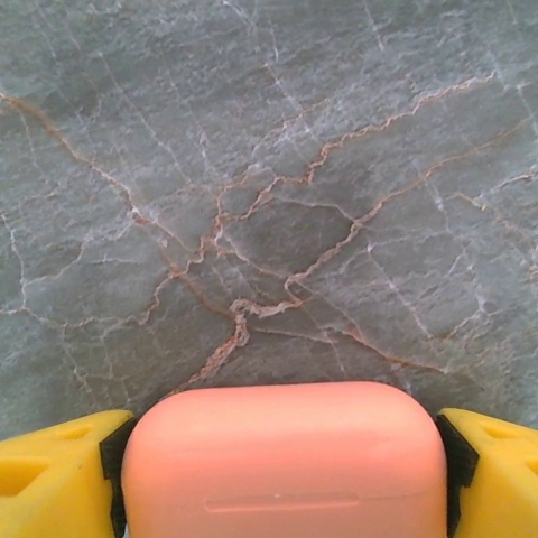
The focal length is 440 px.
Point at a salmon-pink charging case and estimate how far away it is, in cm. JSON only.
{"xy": [333, 460], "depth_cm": 7.2}
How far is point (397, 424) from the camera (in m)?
0.076
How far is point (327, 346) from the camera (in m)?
0.092
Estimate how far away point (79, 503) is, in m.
0.070
